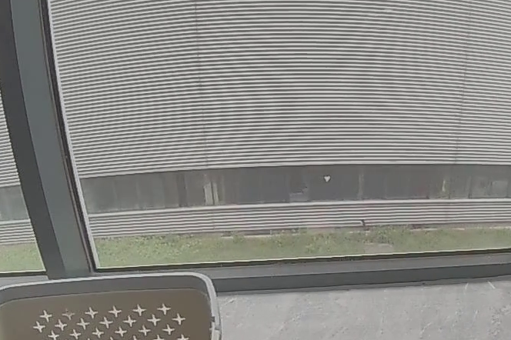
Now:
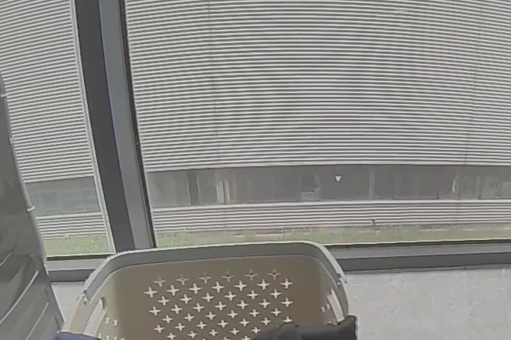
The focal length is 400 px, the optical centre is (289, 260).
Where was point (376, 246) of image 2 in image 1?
[325, 261]
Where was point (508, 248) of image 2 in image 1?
[473, 261]
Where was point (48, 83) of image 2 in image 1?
out of view
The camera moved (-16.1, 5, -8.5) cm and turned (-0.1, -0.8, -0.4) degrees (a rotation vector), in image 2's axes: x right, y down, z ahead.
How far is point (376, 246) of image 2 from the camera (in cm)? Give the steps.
Same point in image 1: (325, 261)
Lens distortion: small
Corrected for the turn = (325, 261) rotated by (0.1, 0.8, 0.4) degrees = (331, 261)
Parallax in x = 331 - 376 = -45 px
Pixels from centre = 331 - 289 = 42 px
Depth = (focal length * move right - pixels from centre * move ahead) / parallax = (400 * (-16.1) - 42 * (-8.5)) / (-45) = (-6440 - (-357)) / (-45) = -6083 / (-45) = 135.2 cm
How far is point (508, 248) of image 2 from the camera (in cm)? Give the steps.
Same point in image 1: (473, 261)
Lens distortion: too large to triangulate
Depth by eye: about 132.8 cm
